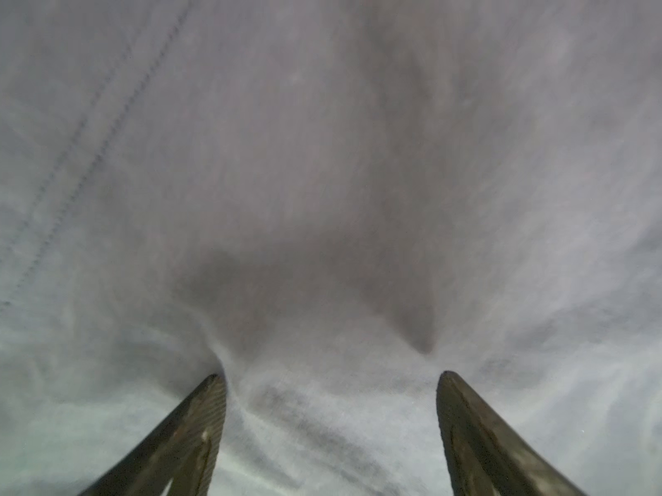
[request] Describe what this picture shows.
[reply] Two dark gripper fingers reach in from the bottom edge over a wrinkled grey cloth that fills the view, with two lines of stitching at the upper left.
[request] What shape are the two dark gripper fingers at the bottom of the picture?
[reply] Narrow and tapered, with rounded tips
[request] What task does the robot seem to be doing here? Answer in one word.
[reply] Grasping
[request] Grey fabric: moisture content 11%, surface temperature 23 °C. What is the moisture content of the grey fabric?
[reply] The grey fabric's moisture content is 11%.
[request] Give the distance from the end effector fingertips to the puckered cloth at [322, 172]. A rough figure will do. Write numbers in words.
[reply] seven centimetres
